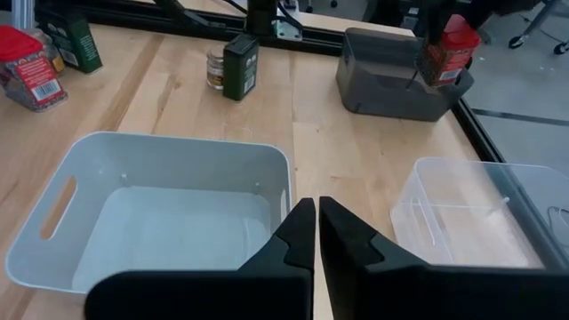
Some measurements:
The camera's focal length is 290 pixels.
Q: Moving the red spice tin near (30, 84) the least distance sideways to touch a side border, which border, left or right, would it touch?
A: Left.
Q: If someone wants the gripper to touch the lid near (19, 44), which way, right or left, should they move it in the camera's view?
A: Left.
